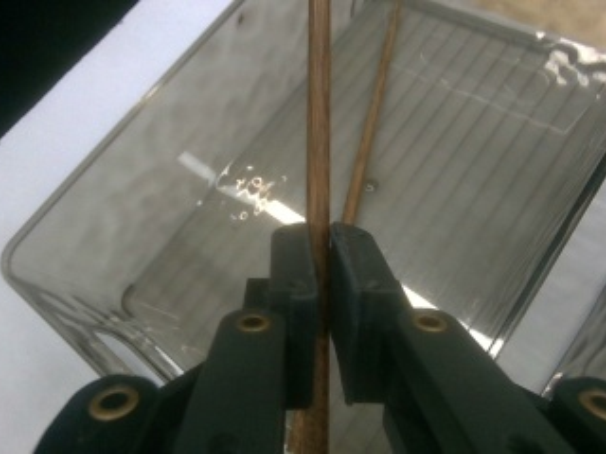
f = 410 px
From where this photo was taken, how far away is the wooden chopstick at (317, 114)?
3.5 in.
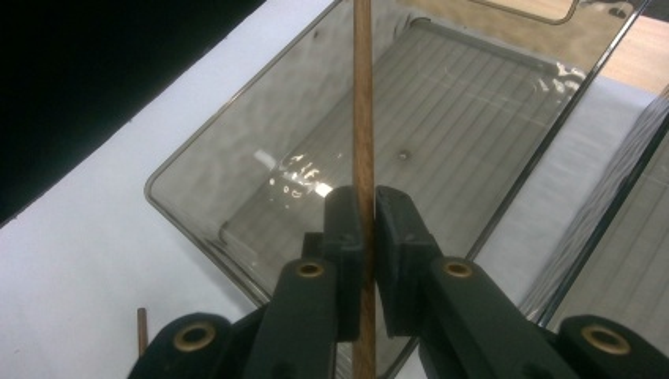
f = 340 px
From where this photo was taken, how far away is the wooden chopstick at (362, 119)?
3.7 in.
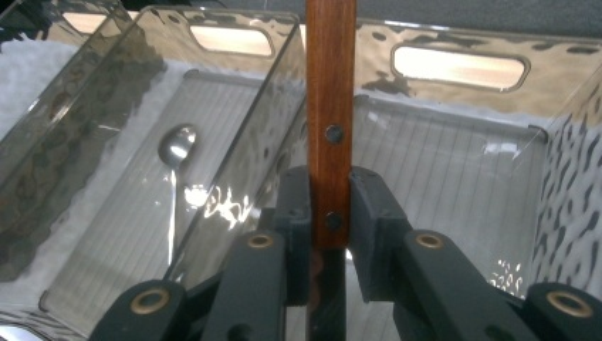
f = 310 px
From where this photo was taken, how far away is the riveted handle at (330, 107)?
3.1 in.
